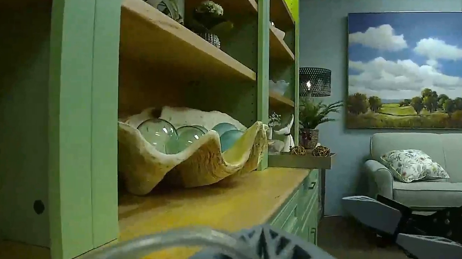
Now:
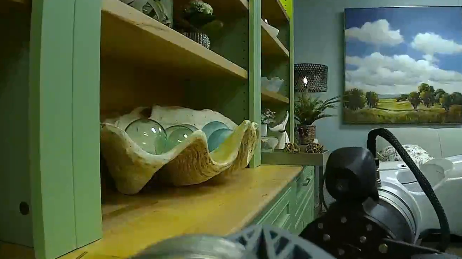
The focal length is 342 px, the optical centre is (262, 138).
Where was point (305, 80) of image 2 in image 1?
[309, 84]
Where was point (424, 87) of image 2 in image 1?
[427, 92]
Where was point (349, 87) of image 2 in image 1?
[352, 91]
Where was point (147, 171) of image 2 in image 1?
[160, 170]
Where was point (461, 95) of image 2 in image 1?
out of view
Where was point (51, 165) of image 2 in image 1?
[70, 162]
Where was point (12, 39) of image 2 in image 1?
[31, 32]
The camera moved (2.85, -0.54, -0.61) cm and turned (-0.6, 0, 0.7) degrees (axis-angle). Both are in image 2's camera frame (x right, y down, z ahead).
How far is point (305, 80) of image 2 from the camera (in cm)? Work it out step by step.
In image 1: (309, 84)
Lens distortion: small
Without the rotation = (309, 84) rotated by (0.6, 0, -0.7) degrees = (308, 80)
Parallax in x = 308 - 305 = 3 px, too small to triangulate
Depth ≈ 356.0 cm
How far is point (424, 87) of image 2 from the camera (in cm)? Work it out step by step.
In image 1: (427, 92)
Lens distortion: small
Without the rotation = (427, 92) rotated by (0.6, 0, -0.7) degrees = (427, 86)
Parallax in x = 427 - 424 = 3 px, too small to triangulate
Depth ≈ 341.6 cm
